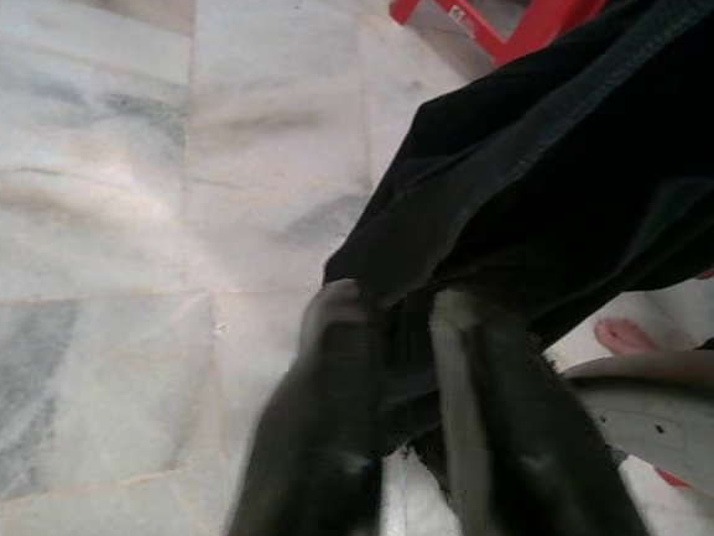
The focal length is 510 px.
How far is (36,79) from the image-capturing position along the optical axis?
0.805m

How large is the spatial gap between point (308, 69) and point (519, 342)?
98.6 centimetres

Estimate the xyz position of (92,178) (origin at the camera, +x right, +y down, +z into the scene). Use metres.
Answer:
(-0.401, -0.135, 0.766)

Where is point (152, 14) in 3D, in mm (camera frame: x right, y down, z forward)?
(-370, -461, 915)

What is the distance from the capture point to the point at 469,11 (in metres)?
0.990

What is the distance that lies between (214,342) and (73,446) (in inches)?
8.30

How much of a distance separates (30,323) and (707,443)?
0.740m

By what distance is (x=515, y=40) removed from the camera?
3.181 ft

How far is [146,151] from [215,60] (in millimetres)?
234

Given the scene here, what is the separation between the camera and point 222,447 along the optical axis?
26.45 inches

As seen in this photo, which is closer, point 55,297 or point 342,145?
point 55,297

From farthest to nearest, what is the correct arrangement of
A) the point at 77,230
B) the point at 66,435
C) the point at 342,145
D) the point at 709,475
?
the point at 342,145 → the point at 77,230 → the point at 66,435 → the point at 709,475

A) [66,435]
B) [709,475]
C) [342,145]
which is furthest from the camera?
[342,145]

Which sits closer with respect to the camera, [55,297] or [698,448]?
[698,448]

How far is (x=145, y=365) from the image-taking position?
26.95 inches

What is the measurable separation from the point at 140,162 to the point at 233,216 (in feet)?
0.546

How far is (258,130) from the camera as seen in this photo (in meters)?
0.885

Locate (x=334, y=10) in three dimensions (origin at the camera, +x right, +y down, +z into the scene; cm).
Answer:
(-4.6, -54.0, 104.9)

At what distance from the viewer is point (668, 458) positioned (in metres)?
0.309

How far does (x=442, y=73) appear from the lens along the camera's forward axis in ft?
3.530

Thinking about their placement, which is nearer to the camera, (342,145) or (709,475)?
(709,475)

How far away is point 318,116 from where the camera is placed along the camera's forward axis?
0.935 m

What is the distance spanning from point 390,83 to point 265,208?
0.401 meters
